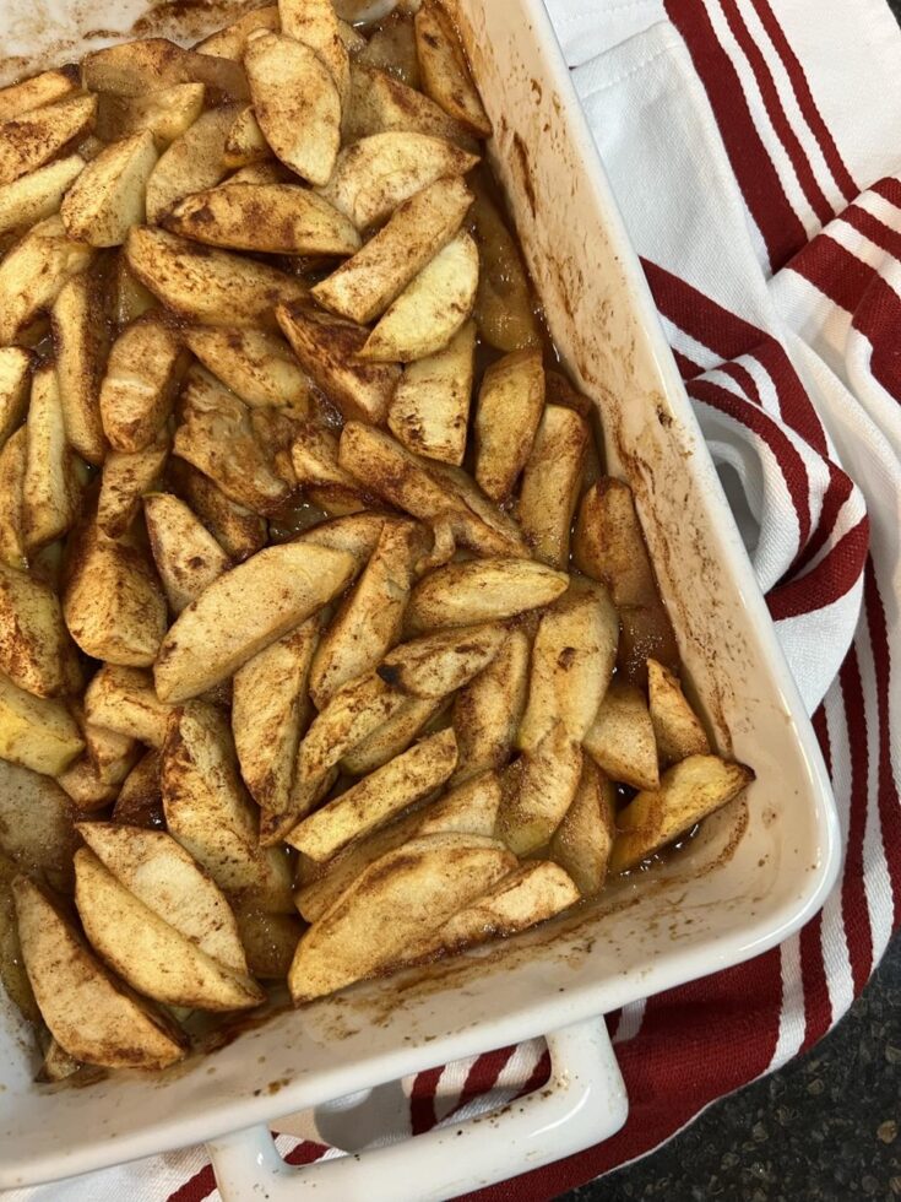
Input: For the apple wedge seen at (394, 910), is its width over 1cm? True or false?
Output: true
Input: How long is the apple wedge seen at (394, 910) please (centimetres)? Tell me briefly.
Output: 6.6cm end to end.
